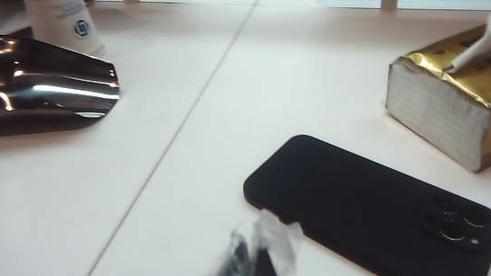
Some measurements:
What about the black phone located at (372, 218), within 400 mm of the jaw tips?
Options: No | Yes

Yes

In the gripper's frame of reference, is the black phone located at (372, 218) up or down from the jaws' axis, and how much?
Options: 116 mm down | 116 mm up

116 mm down

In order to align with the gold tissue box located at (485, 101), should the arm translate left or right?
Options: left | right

right

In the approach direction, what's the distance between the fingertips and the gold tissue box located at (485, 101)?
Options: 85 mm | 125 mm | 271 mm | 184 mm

184 mm

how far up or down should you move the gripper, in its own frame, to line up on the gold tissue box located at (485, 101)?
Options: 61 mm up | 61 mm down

61 mm down

